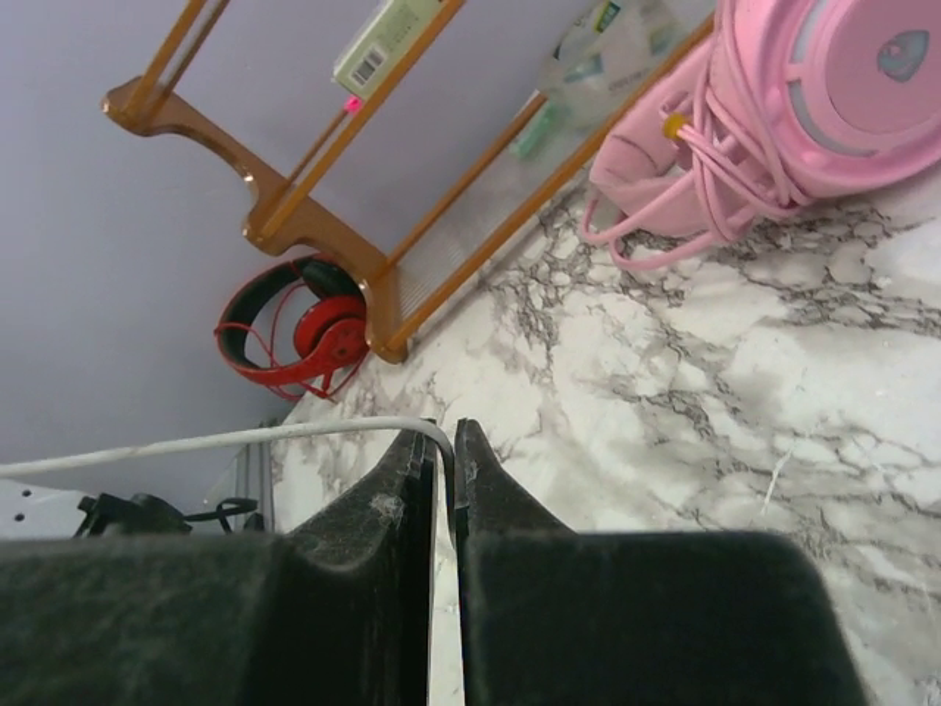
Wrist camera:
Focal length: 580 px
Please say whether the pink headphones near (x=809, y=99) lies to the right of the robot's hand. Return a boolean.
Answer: True
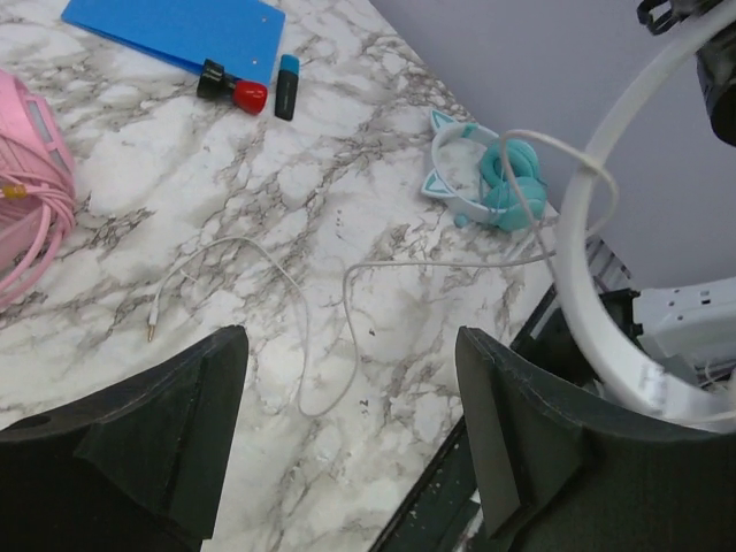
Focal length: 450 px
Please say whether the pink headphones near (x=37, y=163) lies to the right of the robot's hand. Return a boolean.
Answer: False
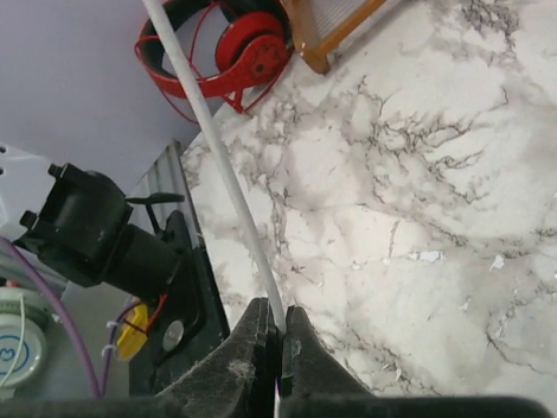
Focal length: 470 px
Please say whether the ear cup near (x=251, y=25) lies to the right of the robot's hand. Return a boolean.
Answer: False
